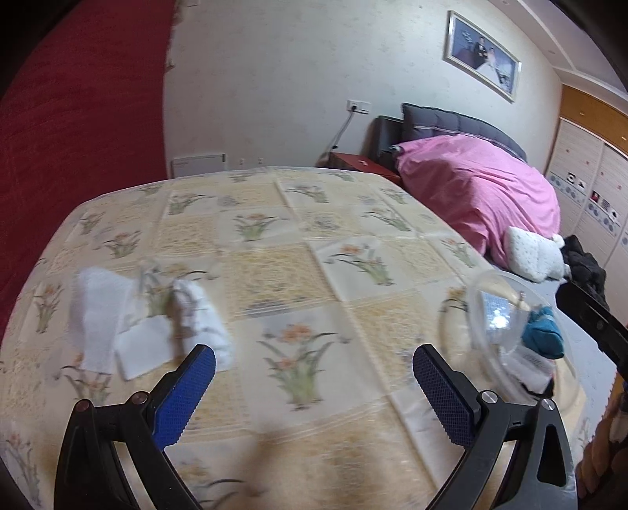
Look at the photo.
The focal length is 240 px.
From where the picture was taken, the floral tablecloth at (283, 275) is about 253 mm away.
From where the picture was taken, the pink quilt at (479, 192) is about 861 mm away.
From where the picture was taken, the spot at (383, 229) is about 359 mm away.
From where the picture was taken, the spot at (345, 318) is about 223 mm away.
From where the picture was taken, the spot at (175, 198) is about 348 mm away.
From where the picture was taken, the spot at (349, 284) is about 258 mm away.
